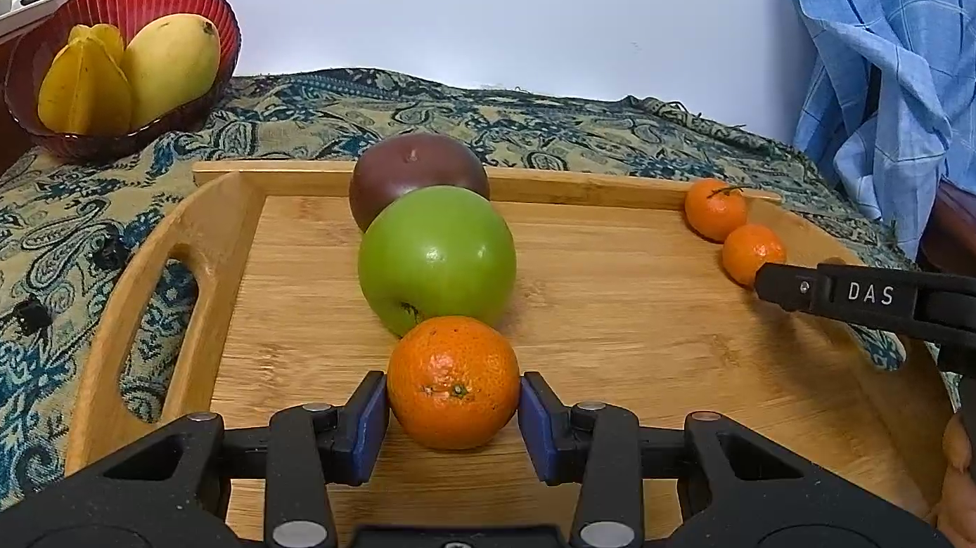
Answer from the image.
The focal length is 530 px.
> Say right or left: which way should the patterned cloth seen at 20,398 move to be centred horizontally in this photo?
right
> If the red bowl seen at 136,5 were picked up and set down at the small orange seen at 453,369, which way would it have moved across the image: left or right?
right
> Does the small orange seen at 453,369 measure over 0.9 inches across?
yes
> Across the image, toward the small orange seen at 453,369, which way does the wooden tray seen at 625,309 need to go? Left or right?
left
